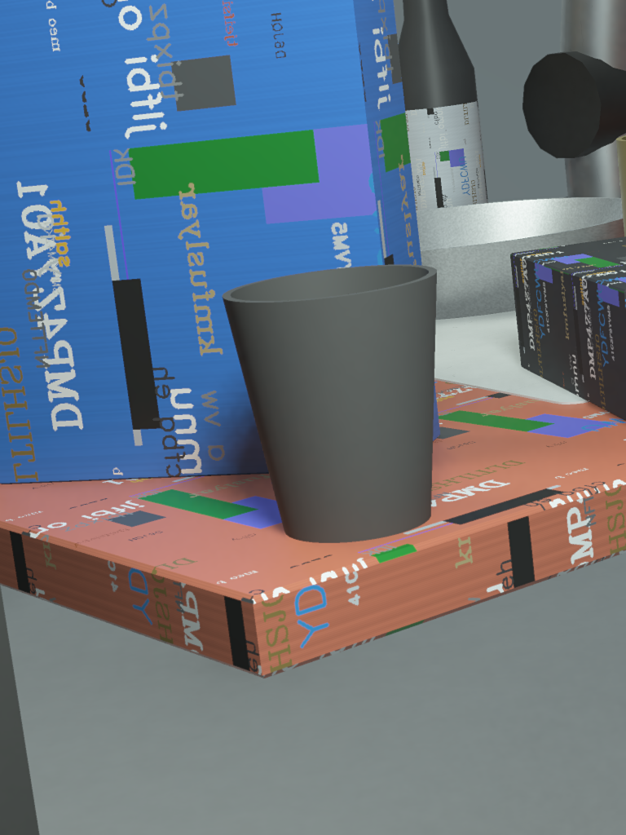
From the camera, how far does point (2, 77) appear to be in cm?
82.0

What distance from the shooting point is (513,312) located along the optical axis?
1.16 metres

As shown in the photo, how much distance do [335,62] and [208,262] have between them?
0.10 m

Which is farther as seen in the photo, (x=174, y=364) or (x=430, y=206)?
(x=430, y=206)

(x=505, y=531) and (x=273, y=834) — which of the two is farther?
(x=273, y=834)

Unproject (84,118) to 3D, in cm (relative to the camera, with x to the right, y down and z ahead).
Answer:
(-9.5, -12.4, 81.2)

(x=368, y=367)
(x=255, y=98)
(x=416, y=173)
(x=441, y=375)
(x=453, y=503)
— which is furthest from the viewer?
(x=416, y=173)

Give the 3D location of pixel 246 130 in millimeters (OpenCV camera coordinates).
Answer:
(-27, -116, 791)

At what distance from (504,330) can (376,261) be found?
32.6cm

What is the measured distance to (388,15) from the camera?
0.81 metres

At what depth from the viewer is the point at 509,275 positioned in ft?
3.77

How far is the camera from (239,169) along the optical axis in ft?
2.61

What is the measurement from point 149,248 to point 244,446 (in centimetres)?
9.2

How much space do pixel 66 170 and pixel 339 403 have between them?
0.20 meters

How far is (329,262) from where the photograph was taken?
0.79 meters

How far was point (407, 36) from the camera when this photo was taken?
137.1cm

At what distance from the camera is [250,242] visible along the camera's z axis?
802 millimetres

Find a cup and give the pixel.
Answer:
[342, 395]
